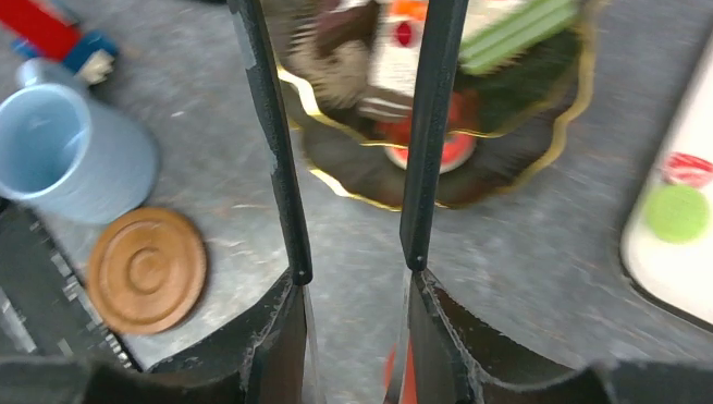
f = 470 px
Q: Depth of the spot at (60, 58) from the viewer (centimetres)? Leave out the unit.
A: 41.5
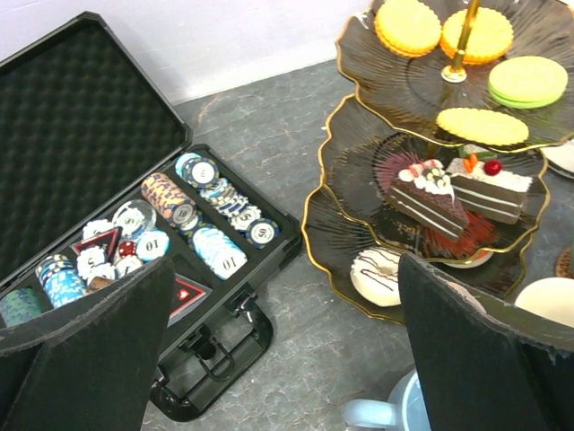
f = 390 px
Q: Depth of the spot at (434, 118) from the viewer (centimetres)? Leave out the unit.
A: 24.1
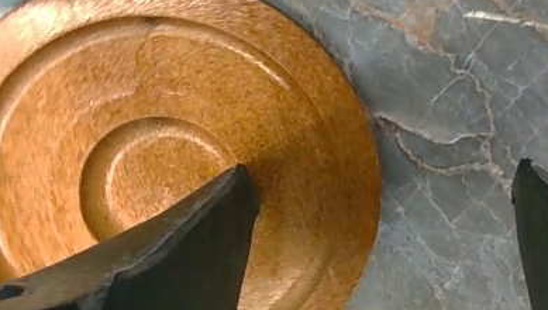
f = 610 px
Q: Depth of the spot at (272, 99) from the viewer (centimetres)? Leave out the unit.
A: 15.5
